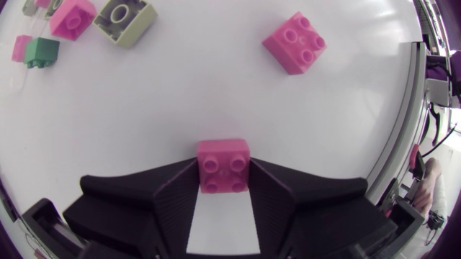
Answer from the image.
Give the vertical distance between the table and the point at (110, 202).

7.4cm.

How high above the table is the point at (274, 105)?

0.0cm.

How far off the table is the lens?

10.8cm.

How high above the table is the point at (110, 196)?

7.4cm.

